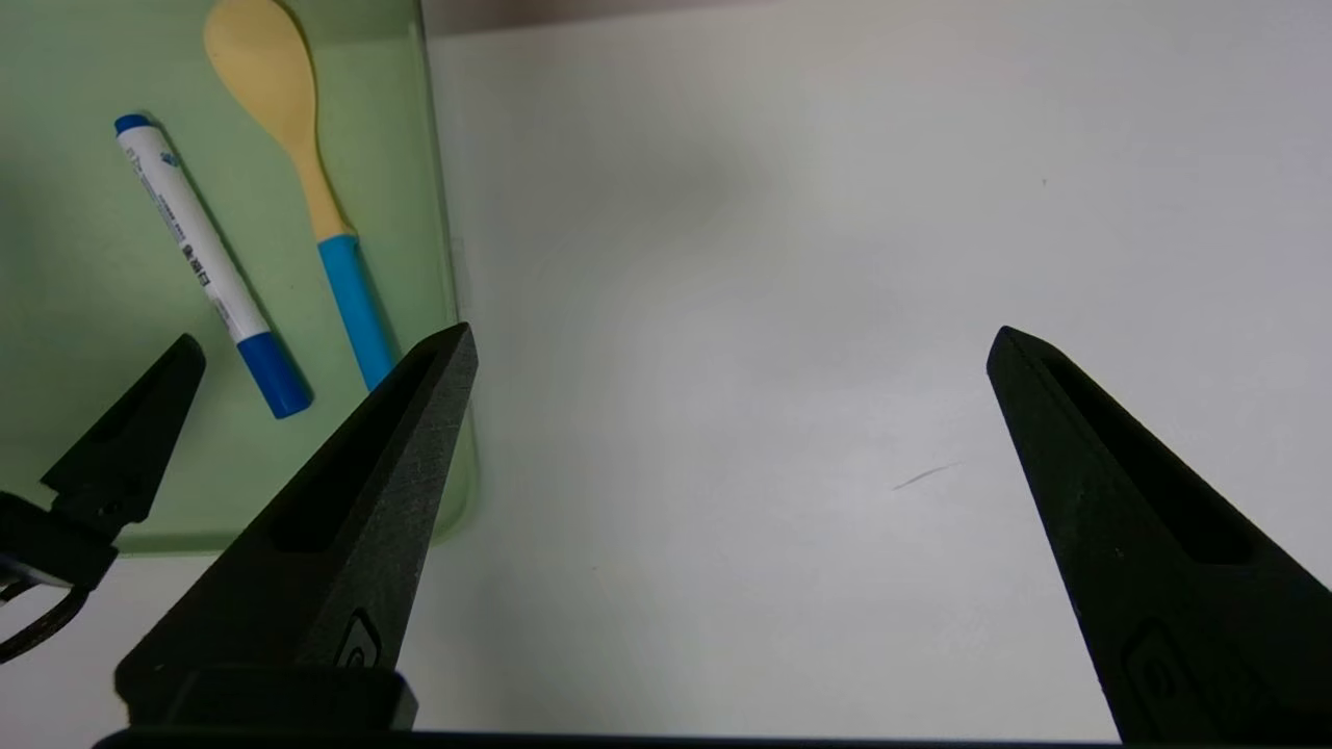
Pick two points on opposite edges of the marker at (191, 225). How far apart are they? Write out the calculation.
Real span ≈ 14.6 cm
Edge pixels: (128, 114), (298, 412)
Span in the image = √((298 − 128)² + (412 − 114)²) = 343 px
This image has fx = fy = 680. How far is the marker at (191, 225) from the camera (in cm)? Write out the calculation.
Depth = focal length × real span / span in the image = 680 × 14.6 / 343 = 28.9 cm
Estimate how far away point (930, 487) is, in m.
0.298
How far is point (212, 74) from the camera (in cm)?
29.6
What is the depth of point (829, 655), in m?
0.316
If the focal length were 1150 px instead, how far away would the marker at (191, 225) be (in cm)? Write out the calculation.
Depth = focal length × real span / span in the image = 1150 × 14.6 / 343 = 49.0 cm
